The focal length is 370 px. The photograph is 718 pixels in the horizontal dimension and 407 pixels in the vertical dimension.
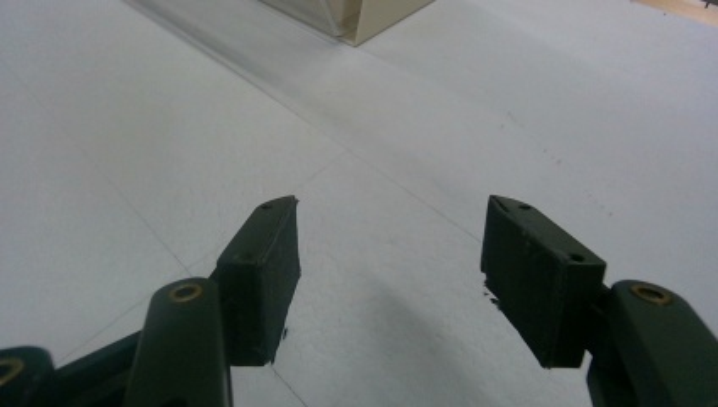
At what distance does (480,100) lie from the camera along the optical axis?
0.22 meters

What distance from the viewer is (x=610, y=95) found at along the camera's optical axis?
0.766 feet

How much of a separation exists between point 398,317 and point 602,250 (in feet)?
0.33

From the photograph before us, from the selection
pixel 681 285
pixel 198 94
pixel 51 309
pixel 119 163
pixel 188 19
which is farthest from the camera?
pixel 188 19

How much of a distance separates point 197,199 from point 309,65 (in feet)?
0.38

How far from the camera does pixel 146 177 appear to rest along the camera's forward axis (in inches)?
6.85

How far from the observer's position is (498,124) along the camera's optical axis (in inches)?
8.26

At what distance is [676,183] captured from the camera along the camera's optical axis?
7.55 inches

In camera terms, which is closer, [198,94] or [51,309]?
[51,309]

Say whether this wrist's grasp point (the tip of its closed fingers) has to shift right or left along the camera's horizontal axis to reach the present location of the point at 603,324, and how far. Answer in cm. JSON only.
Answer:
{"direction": "right", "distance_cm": 3.6}

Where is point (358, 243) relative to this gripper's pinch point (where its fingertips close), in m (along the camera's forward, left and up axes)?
(0.046, 0.009, -0.011)

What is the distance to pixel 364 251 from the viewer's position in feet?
0.51

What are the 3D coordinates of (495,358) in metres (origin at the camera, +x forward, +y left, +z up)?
(0.133, -0.050, -0.056)

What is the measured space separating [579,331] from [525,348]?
7.3cm

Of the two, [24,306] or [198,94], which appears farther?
[198,94]

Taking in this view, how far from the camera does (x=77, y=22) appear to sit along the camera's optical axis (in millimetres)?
252

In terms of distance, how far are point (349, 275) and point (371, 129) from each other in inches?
3.44

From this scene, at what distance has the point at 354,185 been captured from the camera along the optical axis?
6.98 inches

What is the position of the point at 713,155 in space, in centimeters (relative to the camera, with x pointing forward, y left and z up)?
(20.7, -20.1, 2.7)

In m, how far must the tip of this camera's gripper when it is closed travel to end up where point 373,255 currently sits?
0.04

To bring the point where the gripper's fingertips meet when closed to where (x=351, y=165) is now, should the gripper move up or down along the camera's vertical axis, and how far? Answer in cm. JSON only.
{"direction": "up", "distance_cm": 2.5}

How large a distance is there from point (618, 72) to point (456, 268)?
20.5 centimetres

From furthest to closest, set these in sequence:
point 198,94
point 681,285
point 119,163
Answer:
point 198,94 → point 119,163 → point 681,285

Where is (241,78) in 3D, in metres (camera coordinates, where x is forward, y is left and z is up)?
(0.222, 0.071, 0.075)

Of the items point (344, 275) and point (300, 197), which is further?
point (300, 197)

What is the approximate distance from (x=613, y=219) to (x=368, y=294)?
126 mm

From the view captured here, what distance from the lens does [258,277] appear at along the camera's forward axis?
0.07 meters
